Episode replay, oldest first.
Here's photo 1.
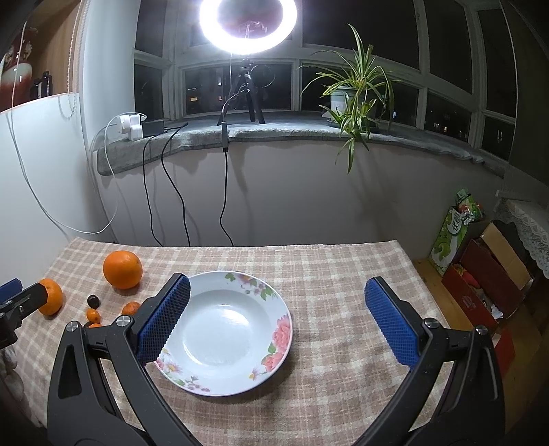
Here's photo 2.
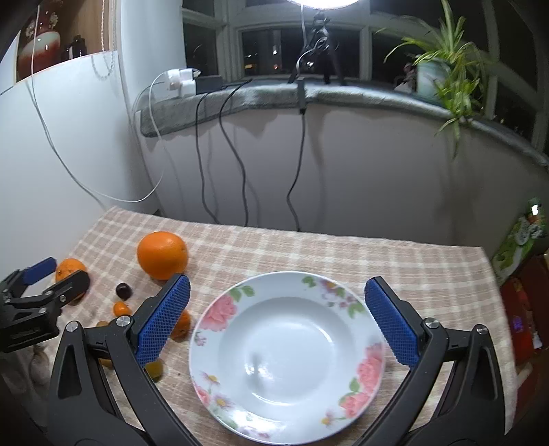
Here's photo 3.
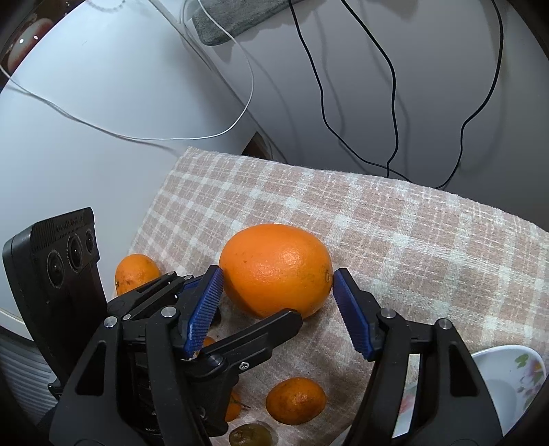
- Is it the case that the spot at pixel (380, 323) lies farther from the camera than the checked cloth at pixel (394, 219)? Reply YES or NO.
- NO
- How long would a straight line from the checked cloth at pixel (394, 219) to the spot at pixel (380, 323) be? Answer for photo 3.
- 102 millimetres
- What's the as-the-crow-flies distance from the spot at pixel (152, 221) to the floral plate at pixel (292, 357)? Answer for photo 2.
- 337 millimetres
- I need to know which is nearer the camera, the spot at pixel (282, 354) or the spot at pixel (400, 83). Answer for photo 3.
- The spot at pixel (282, 354)
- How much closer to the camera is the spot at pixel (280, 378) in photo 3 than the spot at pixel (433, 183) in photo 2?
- 250 millimetres
